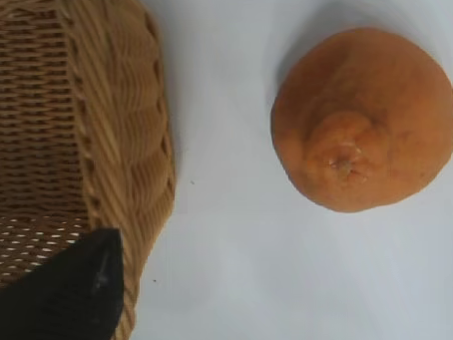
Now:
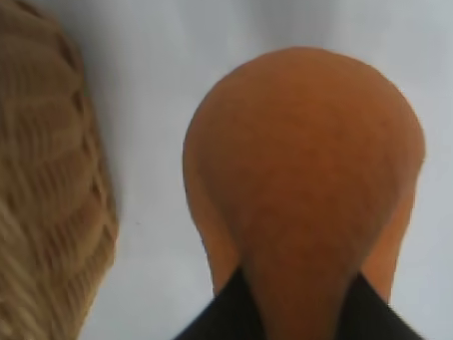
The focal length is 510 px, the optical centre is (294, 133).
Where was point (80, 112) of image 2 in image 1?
[157, 79]
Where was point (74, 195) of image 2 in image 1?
[151, 144]
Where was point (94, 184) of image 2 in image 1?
[163, 141]
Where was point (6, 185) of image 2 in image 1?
[113, 119]
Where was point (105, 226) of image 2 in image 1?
[169, 178]
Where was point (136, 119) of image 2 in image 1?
[200, 90]
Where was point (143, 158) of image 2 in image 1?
[202, 124]
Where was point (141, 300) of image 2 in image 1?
[189, 252]
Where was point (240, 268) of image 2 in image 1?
on the gripper
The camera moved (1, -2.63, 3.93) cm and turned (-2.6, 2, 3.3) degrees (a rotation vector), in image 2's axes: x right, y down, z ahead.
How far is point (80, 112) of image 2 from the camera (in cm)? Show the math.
Same point in image 1: (157, 79)
Lens distortion: small
Without the rotation = (157, 79) rotated by (2.6, -2, -3.3) degrees = (133, 63)
Parallax in x = 133 - 80 = 53 px
Pixels from centre = 133 - 294 = -161 px
Depth = (focal length · move right - pixels from centre · move ahead) / parallax = (510 · 1 - (-161) · 3.93) / 53 = (510 - (-632.73)) / 53 = 1142.73 / 53 = 21.6 cm
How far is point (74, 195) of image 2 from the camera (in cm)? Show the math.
Same point in image 1: (151, 144)
Lens distortion: small
Without the rotation = (151, 144) rotated by (2.6, -2, -3.3) degrees = (132, 130)
Parallax in y = 130 - 195 = -65 px
Pixels from centre = 130 - 133 = -3 px
Depth = (focal length · move down - pixels from centre · move ahead) / parallax = (510 · (-2.63) - (-3) · 3.93) / (-65) = (-1341.3 - (-11.79)) / (-65) = -1329.51 / (-65) = 20.5 cm
